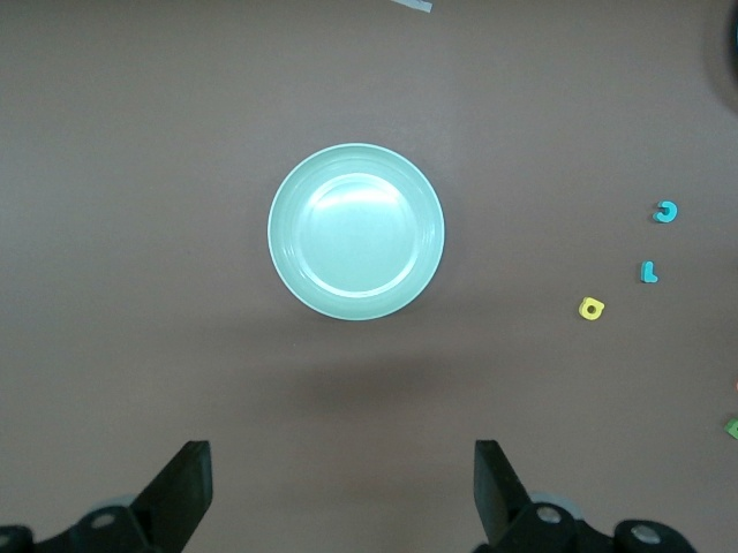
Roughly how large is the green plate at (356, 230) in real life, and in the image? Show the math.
Real size ≈ 19.8 cm
Opposite edges: (356, 144), (356, 320)
Size in pixels = 320 − 144 = 176 px
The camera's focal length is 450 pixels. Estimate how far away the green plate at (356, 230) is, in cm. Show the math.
Distance = focal length × real size / size in pixels = 450 × 19.8 / 176 = 50.6 cm
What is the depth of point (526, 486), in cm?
56.9
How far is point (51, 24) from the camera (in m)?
0.49
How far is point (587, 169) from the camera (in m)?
0.52
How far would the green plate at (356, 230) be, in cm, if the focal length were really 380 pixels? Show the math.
Distance = focal length × real size / size in pixels = 380 × 19.8 / 176 = 42.8 cm
